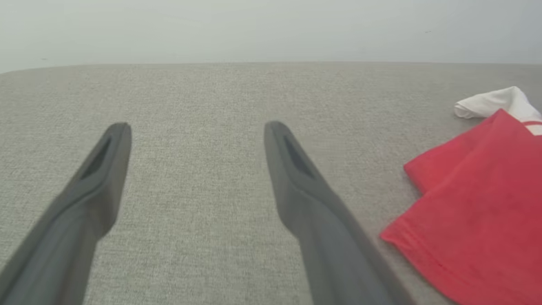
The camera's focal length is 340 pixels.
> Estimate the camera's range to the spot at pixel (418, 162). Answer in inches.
10.4
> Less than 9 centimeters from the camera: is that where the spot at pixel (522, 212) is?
no
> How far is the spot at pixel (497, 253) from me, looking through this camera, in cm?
20.3
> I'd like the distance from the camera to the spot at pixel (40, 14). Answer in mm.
560
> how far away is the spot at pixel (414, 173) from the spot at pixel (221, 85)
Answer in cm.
22.2
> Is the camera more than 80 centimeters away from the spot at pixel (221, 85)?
no
